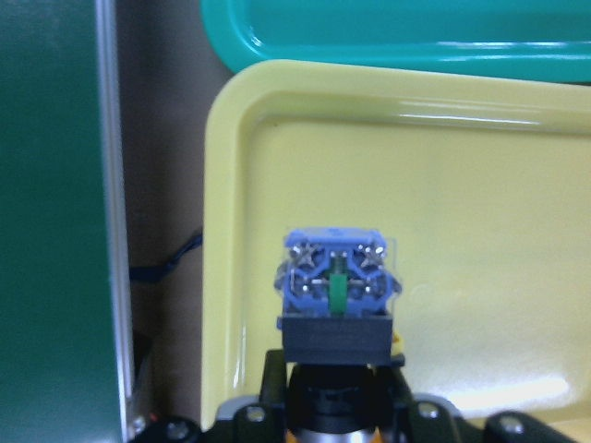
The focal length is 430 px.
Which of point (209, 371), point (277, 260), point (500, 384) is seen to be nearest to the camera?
point (209, 371)

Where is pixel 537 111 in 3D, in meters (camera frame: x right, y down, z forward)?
(0.129, -0.058, 0.231)

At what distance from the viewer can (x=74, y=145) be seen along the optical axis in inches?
5.95

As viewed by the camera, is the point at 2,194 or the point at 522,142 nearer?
the point at 2,194

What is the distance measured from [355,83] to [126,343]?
15.4 centimetres

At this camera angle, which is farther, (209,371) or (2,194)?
(209,371)

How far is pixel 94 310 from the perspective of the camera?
0.536 ft

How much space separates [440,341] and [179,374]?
16.7 centimetres

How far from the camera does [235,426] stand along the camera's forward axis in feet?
0.35

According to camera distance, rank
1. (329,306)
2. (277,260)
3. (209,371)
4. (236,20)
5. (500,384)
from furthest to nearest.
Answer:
(500,384), (277,260), (209,371), (236,20), (329,306)

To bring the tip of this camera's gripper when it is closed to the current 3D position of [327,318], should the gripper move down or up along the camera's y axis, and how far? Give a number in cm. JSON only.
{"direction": "up", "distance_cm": 2.7}

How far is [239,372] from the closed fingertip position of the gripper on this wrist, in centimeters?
10.1

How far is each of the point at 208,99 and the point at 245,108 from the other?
0.121 ft

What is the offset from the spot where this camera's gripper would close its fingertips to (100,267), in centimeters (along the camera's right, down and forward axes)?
(-8.7, -4.2, 0.1)

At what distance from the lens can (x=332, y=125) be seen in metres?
0.24

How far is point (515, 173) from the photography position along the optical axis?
266 millimetres

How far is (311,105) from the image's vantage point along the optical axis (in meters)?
0.21

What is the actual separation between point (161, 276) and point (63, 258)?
8.4 cm

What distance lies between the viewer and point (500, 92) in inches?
8.64

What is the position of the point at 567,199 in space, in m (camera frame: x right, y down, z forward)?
(0.174, -0.012, 0.278)

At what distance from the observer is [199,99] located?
0.22 meters

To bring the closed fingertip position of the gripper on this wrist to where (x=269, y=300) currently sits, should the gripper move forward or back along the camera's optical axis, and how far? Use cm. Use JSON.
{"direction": "forward", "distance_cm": 9.3}

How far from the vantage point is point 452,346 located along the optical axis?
11.22 inches

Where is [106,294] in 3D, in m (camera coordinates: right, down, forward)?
(-0.074, 0.029, 0.163)

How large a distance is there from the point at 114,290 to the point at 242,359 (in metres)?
0.11

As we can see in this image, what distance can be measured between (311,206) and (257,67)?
0.277 feet

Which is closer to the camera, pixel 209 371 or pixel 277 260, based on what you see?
pixel 209 371
